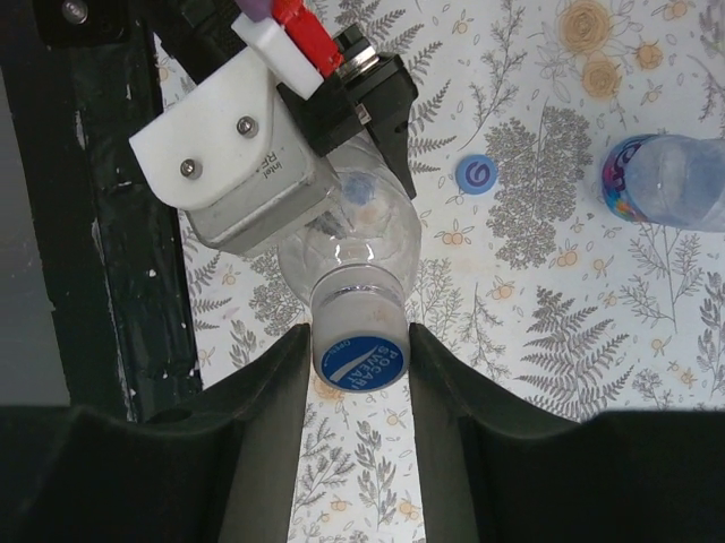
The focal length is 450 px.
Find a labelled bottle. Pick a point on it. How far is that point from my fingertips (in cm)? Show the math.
Where the fingertips would meet: pixel (358, 333), depth ~ 14.9 cm
Labelled bottle: pixel (666, 181), depth ~ 26.3 cm
Forward = object depth - fingertip depth = 26.3 - 14.9 = 11.4 cm
Right of the fingertips ~ 18.3 cm
Down from the fingertips ~ -7.6 cm
Straight-line distance = sqrt(forward**2 + right**2 + down**2) = sqrt(11.4**2 + 18.3**2 + (-7.6)**2) = 22.9 cm
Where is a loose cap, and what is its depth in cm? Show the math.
Position in the image: (477, 173)
Edges: (455, 174), (496, 174)
Apparent span = 496 - 455 = 41 px
Physical span ~ 3.2 cm
Distance from the camera = focal length * physical span / apparent span = 450 * 3.2 / 41 = 35.1 cm
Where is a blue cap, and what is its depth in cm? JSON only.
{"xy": [360, 360], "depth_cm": 13.1}
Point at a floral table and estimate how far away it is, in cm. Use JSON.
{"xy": [544, 339], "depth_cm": 38.0}
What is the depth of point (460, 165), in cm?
35.6
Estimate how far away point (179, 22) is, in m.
0.171
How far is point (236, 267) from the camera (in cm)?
37.7
